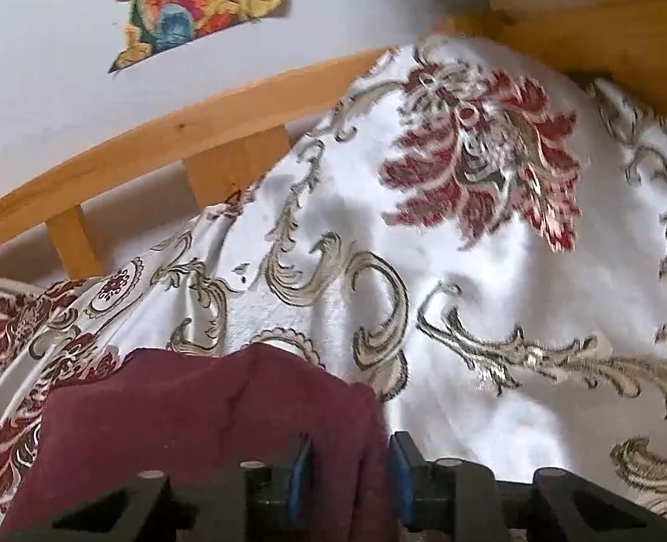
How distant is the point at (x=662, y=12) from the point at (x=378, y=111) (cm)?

23.6

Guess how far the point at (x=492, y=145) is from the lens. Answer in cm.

28.0

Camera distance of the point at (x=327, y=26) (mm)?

530

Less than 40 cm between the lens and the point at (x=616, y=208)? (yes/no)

Yes

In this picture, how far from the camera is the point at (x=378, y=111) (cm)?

36.2

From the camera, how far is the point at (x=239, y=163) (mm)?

507

